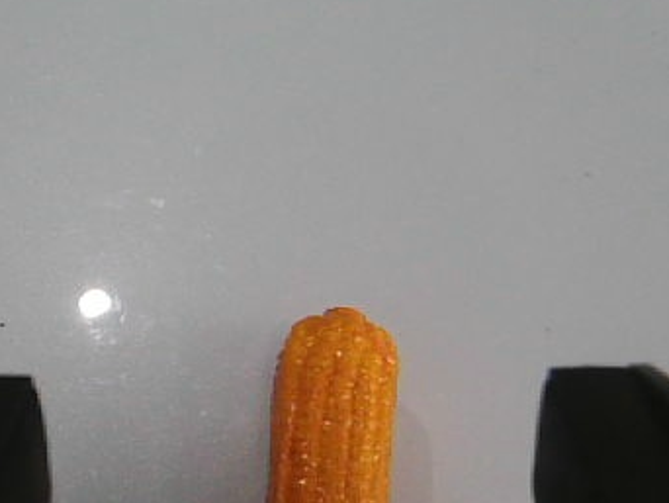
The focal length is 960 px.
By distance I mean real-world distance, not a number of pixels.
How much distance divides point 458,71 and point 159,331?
0.203 meters

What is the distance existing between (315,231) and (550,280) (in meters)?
0.104

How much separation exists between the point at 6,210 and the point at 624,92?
0.997 feet

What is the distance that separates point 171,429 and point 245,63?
201 millimetres

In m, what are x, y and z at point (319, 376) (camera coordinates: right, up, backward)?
(-0.005, -0.045, -0.350)

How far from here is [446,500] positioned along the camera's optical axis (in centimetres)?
37.2

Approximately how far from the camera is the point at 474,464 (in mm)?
379

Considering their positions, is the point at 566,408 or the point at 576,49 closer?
the point at 566,408

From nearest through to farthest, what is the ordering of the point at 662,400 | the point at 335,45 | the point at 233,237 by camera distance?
1. the point at 662,400
2. the point at 233,237
3. the point at 335,45

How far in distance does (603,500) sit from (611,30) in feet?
1.460

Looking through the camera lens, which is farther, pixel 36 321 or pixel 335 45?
pixel 335 45

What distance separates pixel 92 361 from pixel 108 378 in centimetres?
1.1

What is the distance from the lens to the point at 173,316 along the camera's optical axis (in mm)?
413

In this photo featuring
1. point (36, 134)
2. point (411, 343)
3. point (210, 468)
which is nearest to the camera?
point (210, 468)

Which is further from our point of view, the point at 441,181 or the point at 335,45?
the point at 335,45

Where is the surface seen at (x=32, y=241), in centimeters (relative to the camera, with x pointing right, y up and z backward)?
(-13.8, 0.4, -43.3)

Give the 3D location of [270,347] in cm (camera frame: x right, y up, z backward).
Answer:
(-2.7, -4.0, -40.6)

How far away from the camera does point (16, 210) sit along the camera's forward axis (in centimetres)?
44.3

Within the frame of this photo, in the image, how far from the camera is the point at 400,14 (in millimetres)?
513

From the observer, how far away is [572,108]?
476 millimetres

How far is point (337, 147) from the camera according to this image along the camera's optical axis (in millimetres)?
463

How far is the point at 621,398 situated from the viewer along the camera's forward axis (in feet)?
0.353

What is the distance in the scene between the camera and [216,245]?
43.2 centimetres
